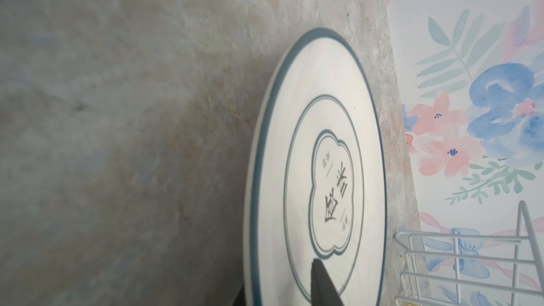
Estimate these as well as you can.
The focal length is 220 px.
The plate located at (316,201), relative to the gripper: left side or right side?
In the photo, the plate is found to the right of the gripper.

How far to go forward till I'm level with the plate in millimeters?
In the pointing direction, the distance still to close between the jaws and the plate is 36 millimetres.

